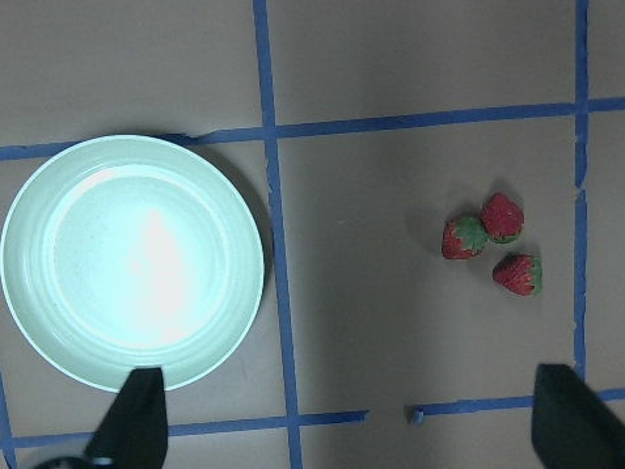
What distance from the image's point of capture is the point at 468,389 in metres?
0.506

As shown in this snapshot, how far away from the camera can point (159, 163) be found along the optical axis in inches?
17.90

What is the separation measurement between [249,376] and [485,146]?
0.261m

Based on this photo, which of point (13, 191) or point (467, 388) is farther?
point (467, 388)

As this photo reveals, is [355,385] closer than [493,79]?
No

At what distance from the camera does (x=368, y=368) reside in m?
0.500

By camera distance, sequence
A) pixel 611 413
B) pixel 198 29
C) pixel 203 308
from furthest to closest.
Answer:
pixel 203 308, pixel 198 29, pixel 611 413

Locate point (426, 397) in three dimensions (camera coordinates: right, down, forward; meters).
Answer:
(0.094, 0.135, 0.506)

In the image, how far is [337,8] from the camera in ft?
1.479

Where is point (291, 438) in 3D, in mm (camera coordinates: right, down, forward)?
(-17, 170, 509)

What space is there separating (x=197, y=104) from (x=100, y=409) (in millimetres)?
260

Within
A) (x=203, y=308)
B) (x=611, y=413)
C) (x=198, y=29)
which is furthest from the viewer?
(x=203, y=308)

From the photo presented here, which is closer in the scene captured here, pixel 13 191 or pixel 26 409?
pixel 13 191

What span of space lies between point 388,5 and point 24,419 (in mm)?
437

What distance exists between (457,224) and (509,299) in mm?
85

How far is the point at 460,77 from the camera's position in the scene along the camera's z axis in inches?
18.20

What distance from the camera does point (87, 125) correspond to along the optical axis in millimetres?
460

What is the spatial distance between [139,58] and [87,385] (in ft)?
0.865

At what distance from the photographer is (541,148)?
47.4 centimetres

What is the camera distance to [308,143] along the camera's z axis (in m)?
0.467

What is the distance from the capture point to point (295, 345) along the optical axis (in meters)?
0.495

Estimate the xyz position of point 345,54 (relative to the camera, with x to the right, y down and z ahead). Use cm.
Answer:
(2.4, -13.4, 45.7)

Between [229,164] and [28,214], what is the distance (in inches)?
6.08
